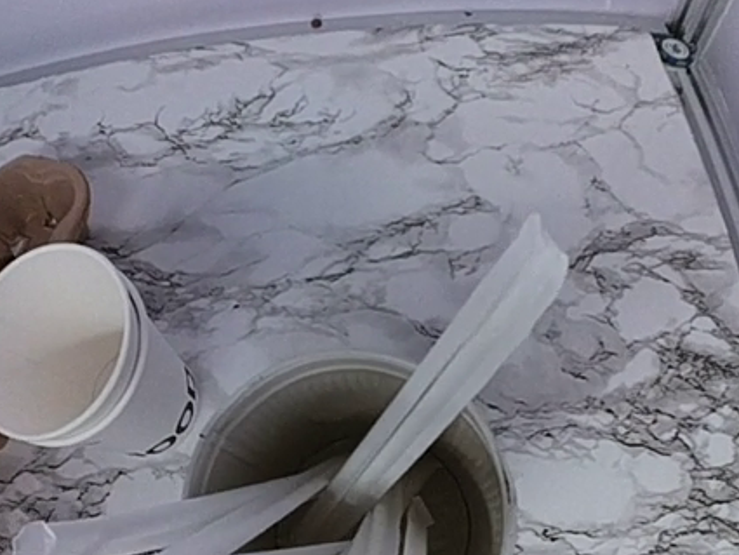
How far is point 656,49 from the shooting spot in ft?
1.463

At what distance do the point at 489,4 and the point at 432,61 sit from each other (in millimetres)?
97

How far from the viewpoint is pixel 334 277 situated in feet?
1.220

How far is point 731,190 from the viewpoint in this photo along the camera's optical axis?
0.404 metres

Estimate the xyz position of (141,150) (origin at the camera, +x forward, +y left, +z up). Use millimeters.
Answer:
(427, 173, 97)

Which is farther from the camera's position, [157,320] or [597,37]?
[597,37]

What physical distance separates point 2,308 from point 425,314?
0.234m

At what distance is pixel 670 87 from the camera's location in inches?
16.80

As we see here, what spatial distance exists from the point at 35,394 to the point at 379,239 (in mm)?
224

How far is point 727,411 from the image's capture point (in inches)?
12.52

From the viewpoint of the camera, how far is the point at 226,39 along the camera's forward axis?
1.562 ft

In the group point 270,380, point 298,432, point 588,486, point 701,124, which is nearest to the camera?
point 270,380

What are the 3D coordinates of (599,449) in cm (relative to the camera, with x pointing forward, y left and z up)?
(31.6, -13.1, -9.8)

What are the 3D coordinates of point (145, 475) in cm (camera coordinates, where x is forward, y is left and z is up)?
(32.4, 13.3, -11.5)

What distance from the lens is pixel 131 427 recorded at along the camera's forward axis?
252mm

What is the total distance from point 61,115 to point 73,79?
0.142 ft

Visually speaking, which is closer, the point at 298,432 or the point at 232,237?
the point at 298,432

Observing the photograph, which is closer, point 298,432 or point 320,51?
point 298,432

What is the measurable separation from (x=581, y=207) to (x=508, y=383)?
0.438 feet

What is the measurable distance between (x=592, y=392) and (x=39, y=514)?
0.346m

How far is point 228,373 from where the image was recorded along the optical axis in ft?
1.145

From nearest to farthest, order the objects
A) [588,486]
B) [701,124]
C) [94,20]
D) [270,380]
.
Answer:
[270,380] → [588,486] → [701,124] → [94,20]

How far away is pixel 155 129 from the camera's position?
0.434 meters
